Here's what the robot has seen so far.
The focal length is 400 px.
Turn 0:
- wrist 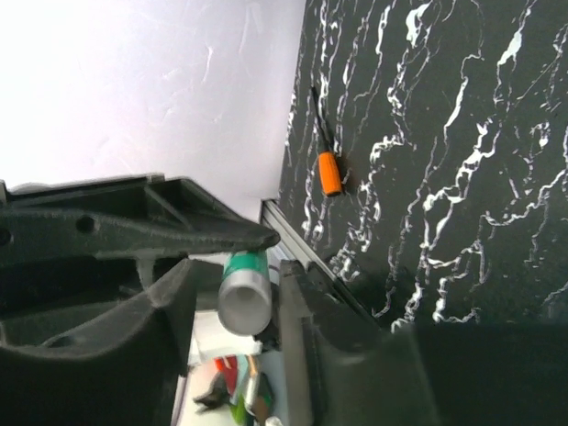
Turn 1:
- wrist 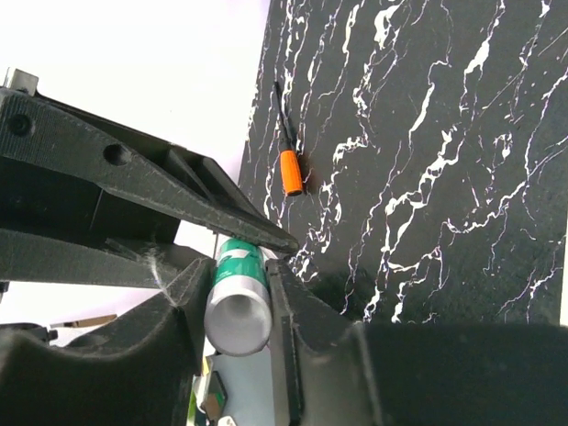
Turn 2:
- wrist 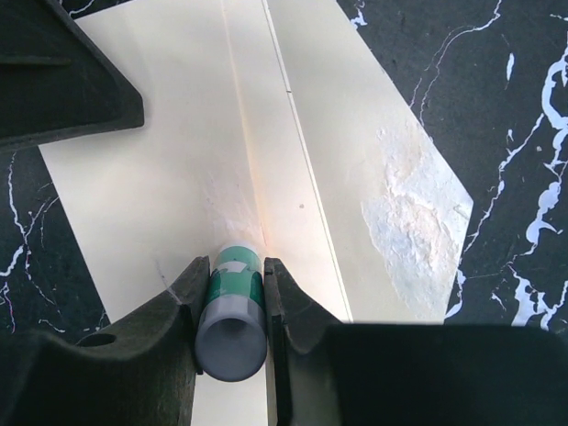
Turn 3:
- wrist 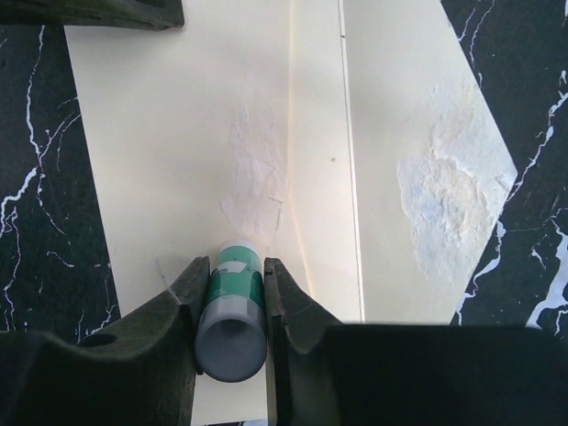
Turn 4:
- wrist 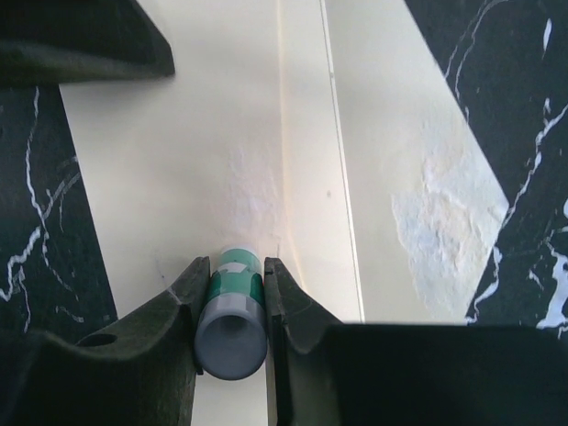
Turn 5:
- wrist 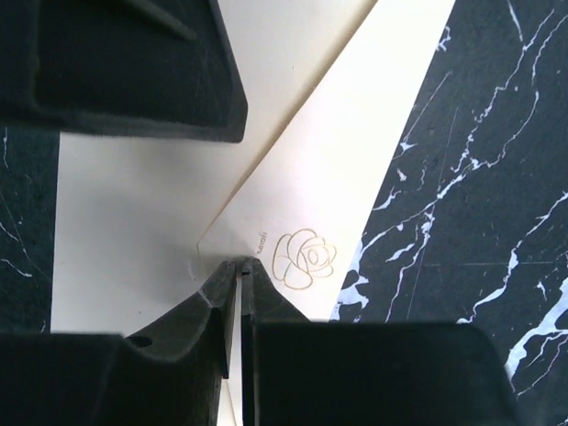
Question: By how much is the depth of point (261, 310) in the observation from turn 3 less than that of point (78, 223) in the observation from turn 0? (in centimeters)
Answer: 4.7 centimetres

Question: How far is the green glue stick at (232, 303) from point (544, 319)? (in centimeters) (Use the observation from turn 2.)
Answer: 16.7 centimetres

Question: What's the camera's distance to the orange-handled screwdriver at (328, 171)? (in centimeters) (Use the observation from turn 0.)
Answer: 58.1 centimetres

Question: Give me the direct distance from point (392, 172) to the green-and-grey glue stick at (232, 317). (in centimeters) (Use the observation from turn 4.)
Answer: 10.0 centimetres

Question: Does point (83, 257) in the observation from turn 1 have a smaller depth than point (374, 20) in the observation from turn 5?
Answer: no

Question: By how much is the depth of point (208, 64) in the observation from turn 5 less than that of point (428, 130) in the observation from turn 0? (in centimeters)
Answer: 34.0 centimetres

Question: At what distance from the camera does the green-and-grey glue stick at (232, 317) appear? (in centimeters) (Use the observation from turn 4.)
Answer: 10.7 centimetres

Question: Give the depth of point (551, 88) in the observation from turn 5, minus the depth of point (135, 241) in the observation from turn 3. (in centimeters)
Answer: -3.0 centimetres

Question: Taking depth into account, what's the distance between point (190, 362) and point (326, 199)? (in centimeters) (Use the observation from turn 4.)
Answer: 9.6 centimetres

